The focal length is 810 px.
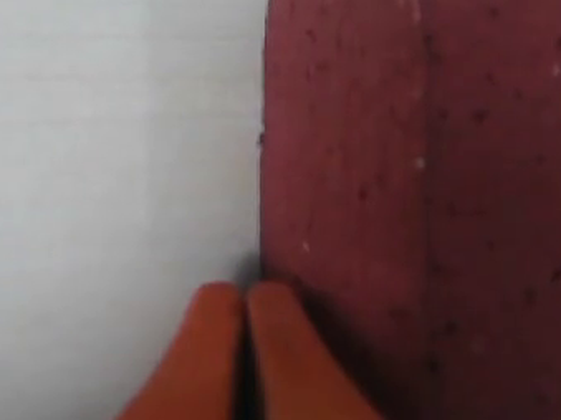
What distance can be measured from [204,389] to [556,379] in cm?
4.3

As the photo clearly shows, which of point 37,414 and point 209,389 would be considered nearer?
point 209,389

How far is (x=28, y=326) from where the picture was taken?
0.126 meters

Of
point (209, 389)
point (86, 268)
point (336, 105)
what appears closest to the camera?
point (209, 389)

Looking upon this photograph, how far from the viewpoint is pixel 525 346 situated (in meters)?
0.100

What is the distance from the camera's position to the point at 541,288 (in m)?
0.100

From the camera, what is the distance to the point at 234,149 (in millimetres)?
135

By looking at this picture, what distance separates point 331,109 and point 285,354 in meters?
0.034

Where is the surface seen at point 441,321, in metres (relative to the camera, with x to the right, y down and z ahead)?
(0.018, 0.013, 0.096)

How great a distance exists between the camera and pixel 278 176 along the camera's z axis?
125mm

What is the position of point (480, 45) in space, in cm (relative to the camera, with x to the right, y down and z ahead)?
(2.3, -1.9, 9.5)

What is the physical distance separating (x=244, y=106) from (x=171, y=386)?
5.8 centimetres

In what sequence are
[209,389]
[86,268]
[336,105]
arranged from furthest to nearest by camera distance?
[86,268] > [336,105] > [209,389]

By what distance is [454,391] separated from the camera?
97mm

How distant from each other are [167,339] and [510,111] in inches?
2.70

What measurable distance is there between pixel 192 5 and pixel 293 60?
0.021m

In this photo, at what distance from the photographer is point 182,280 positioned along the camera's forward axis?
0.443ft

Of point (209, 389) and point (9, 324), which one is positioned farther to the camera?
point (9, 324)

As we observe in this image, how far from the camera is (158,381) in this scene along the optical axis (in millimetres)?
90

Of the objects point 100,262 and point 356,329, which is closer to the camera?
point 356,329

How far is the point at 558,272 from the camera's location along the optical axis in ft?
0.329

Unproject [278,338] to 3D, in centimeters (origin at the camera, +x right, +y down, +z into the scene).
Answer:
(0.0, 1.5, 9.9)
